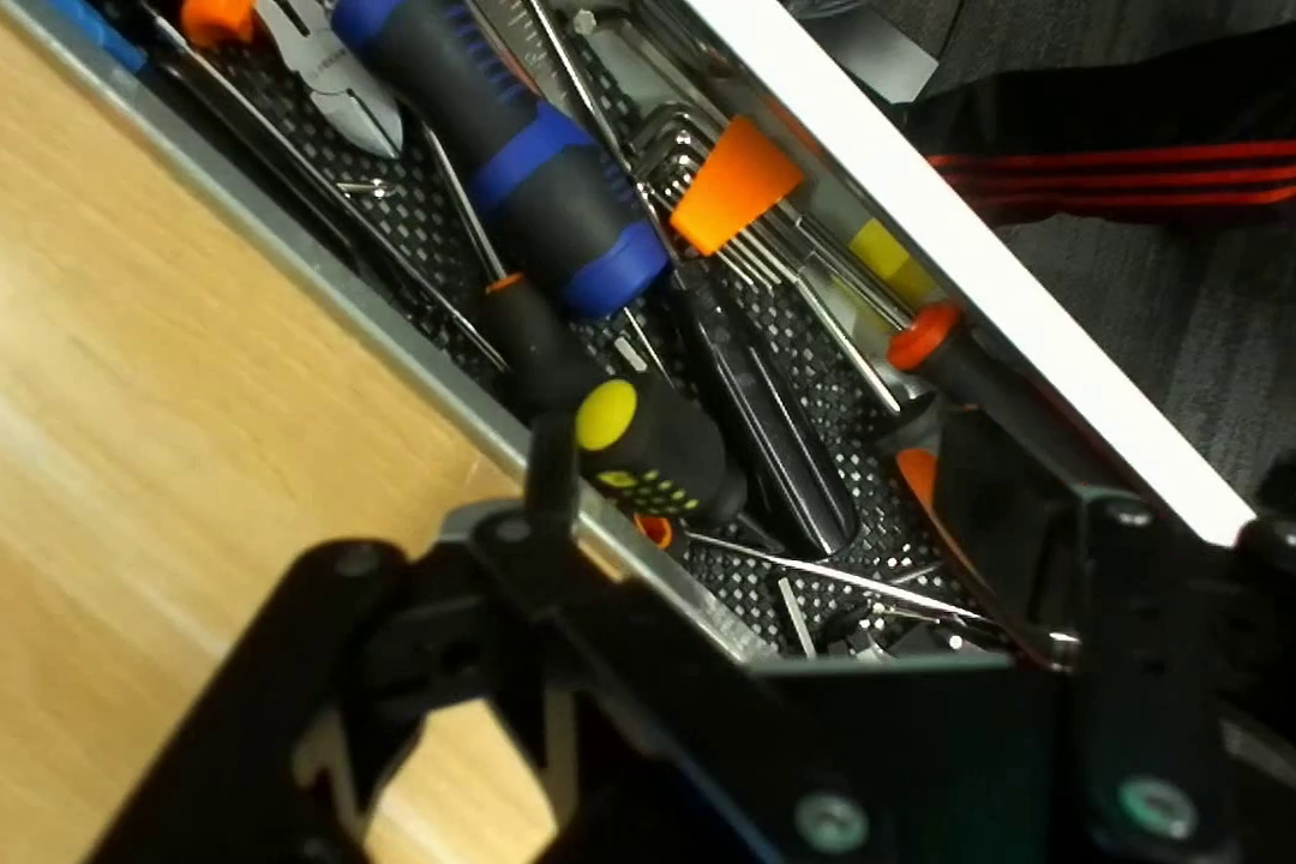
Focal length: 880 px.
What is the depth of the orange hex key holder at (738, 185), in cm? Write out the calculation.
Actual size ≈ 3.1 cm
Edges: (701, 163), (756, 219)
Apparent size = √((756 - 701)² + (219 - 163)²) = 78 px
Depth = focal length · actual size / apparent size = 880 · 3.1 / 78 = 35.0 cm
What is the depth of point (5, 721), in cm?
19.7
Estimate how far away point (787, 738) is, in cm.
7.5
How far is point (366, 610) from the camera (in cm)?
9.8
